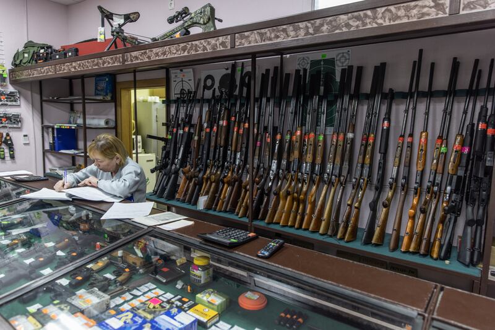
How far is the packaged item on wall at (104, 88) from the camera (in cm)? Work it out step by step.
Opposite edges: (107, 74), (107, 98)
True size parallel to the image plane ≈ 32.7 cm
Apparent size = 98 - 74 = 24 px
Focal length ≈ 320 px
Distance = focal length × true size / apparent size = 320 × 32.7 / 24 = 436.0 cm
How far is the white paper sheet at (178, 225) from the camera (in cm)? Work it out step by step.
Opposite edges: (162, 229), (192, 220)
True size parallel to the image plane ≈ 12.4 cm
Apparent size = √((192 - 162)² + (229 - 220)²) = 31 px
Distance = focal length × true size / apparent size = 320 × 12.4 / 31 = 128.0 cm
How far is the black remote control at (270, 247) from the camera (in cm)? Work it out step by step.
Opposite edges: (259, 257), (282, 239)
True size parallel to the image plane ≈ 9.1 cm
Apparent size = √((282 - 259)² + (257 - 239)²) = 29 px
Distance = focal length × true size / apparent size = 320 × 9.1 / 29 = 100.4 cm
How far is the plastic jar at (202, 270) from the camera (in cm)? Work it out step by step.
Opposite edges: (200, 255), (200, 285)
True size parallel to the image plane ≈ 9.9 cm
Apparent size = 285 - 255 = 30 px
Distance = focal length × true size / apparent size = 320 × 9.9 / 30 = 105.6 cm
